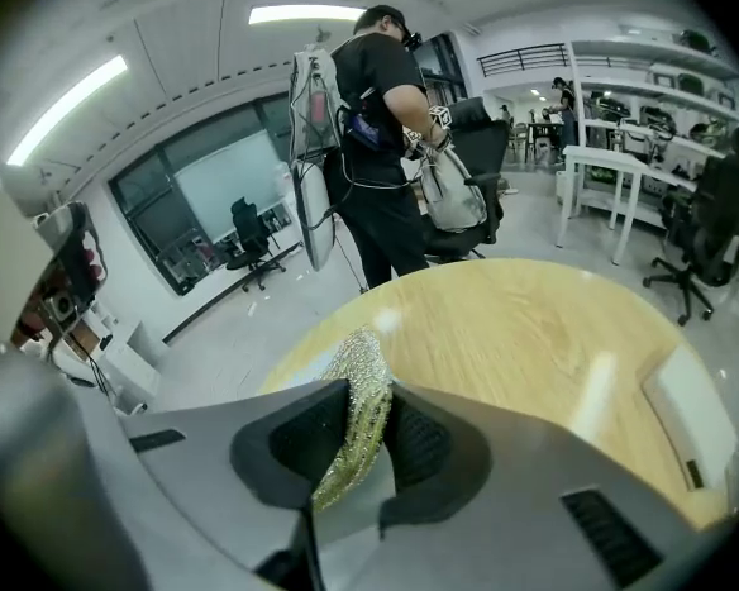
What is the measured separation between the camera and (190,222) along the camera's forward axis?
7.770 ft

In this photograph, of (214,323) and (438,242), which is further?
(214,323)

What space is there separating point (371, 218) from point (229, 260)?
3182 mm

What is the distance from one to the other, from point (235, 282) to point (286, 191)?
1727 mm

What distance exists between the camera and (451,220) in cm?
93.1

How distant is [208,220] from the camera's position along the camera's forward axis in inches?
101.28

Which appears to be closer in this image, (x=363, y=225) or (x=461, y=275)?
(x=461, y=275)

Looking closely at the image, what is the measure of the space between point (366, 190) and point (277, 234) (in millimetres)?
3020

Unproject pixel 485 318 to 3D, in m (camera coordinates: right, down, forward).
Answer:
(0.151, 0.031, 0.230)

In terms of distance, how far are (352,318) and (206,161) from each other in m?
4.037

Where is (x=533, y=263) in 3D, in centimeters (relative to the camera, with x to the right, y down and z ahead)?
(26.9, -5.0, 26.0)

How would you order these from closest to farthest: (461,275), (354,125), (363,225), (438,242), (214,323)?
(461,275), (354,125), (363,225), (438,242), (214,323)

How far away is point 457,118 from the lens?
872 mm

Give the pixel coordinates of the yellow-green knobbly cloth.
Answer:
(354, 423)

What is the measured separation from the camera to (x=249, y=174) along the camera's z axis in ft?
8.995

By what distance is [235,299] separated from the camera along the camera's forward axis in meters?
2.628

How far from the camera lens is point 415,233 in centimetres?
70.5

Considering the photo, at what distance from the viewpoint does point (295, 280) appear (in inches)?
94.87
